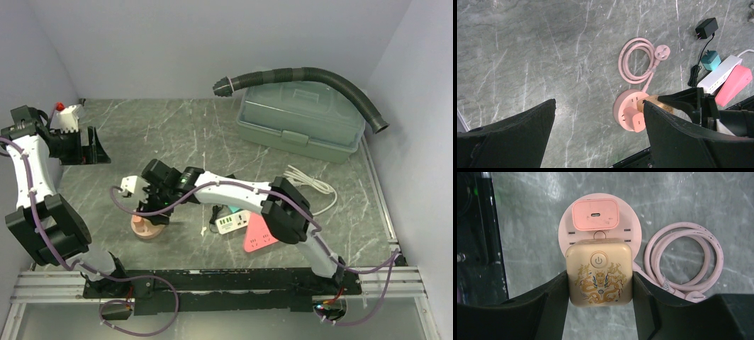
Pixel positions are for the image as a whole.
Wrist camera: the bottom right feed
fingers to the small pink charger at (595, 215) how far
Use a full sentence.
From the fingertips, the distance to the small pink charger at (595, 215) comes to 57 mm.
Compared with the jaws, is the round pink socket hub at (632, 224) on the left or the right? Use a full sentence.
The round pink socket hub at (632, 224) is positioned to the gripper's right.
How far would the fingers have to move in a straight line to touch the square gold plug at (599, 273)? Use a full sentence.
Measured from the fingertips, the square gold plug at (599, 273) is 25 mm away.
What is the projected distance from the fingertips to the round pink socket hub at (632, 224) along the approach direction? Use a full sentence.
Counting only the direction the gripper points, the round pink socket hub at (632, 224) is ahead of the jaw tips by 62 mm.
